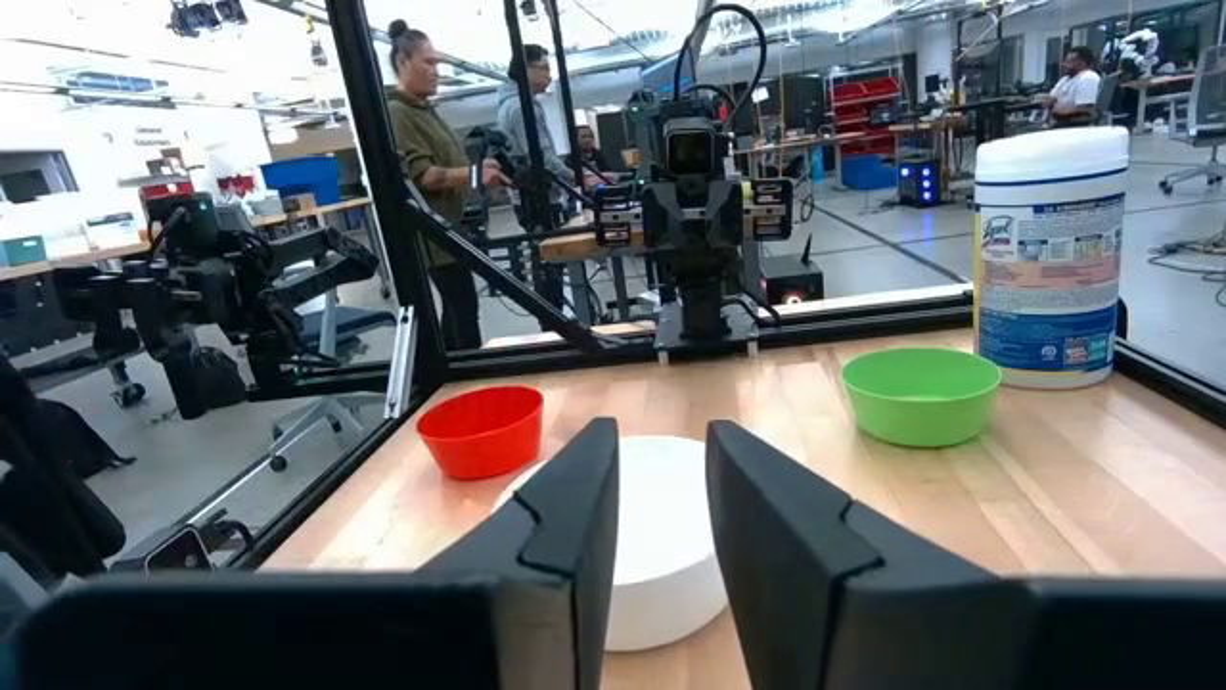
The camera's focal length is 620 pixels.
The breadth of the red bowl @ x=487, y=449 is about 4.0 inches.
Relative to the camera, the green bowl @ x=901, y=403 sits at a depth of 18.6 inches.
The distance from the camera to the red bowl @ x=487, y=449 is 21.1 inches.
